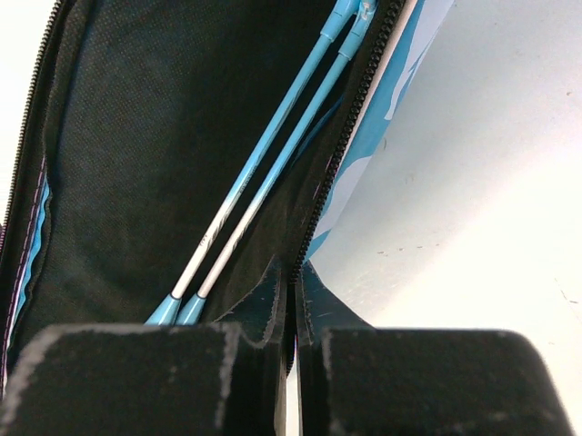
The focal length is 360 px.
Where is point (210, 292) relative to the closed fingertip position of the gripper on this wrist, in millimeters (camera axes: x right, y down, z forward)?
(-60, 40, 117)

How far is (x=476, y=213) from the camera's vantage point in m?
0.286

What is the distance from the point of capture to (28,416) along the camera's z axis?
3.0 centimetres

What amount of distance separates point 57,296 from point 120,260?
0.071 meters

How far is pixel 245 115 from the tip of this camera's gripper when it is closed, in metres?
0.139

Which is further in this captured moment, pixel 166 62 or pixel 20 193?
pixel 20 193

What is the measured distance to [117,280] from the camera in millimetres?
289

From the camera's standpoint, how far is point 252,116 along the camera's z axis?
25.2 cm

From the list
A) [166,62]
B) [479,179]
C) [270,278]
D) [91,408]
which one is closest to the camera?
[91,408]

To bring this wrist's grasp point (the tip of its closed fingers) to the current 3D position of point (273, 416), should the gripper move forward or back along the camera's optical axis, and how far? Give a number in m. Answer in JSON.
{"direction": "back", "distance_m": 0.085}

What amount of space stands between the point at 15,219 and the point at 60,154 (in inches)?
2.69

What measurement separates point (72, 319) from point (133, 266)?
0.080 meters

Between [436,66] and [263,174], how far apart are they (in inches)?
6.47

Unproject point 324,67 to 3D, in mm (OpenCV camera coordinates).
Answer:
(20, -96, 232)

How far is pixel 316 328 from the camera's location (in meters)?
0.075

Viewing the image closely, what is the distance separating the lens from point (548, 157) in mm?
278

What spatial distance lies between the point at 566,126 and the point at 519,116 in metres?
0.036

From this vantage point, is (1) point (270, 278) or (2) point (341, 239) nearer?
(1) point (270, 278)

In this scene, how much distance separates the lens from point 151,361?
0.032 m

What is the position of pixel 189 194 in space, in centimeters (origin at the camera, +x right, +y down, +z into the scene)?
(-7.7, -1.5, 26.7)

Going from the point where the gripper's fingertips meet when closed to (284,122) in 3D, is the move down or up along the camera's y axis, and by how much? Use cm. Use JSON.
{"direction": "up", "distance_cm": 8.0}

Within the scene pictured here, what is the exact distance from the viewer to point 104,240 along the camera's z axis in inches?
11.17

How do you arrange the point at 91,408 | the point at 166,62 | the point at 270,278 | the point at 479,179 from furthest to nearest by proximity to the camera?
the point at 479,179, the point at 166,62, the point at 270,278, the point at 91,408

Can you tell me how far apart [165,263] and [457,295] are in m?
0.239

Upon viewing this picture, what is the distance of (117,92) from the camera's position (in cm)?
25.8

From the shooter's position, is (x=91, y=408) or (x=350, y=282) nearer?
(x=91, y=408)

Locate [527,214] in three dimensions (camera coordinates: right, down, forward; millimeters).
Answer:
(189, 0, 283)
